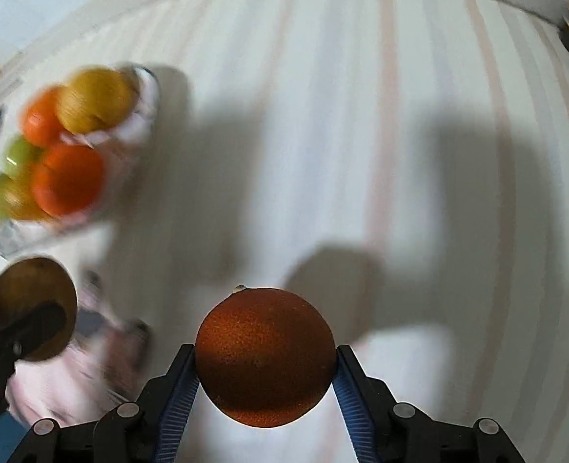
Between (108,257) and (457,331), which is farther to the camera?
(108,257)

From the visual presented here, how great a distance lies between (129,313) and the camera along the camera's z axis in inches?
7.16

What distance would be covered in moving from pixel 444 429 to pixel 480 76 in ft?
0.689

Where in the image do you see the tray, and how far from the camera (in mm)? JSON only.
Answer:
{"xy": [135, 128], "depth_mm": 204}

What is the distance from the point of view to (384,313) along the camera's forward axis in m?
0.145

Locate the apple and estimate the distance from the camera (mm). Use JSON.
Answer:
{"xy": [33, 304], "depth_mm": 99}

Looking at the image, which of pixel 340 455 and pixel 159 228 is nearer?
pixel 340 455

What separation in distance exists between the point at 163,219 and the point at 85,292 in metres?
0.094

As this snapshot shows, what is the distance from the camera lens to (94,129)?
191 millimetres

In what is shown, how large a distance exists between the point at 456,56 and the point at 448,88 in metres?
0.036

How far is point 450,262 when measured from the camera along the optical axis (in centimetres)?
14.2

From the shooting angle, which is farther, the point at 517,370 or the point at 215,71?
the point at 215,71

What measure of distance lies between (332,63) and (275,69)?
0.130 feet

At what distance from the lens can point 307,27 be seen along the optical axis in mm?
195

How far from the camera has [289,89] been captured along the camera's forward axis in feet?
0.610

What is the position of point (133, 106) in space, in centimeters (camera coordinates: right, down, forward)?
(-11.6, -10.3, 20.3)

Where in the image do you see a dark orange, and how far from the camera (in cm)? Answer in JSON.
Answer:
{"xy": [265, 358], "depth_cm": 8.8}

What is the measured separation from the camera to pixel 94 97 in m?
0.166

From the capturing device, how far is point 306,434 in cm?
13.9

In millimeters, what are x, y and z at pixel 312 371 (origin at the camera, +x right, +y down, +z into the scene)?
(10, 45, 91)
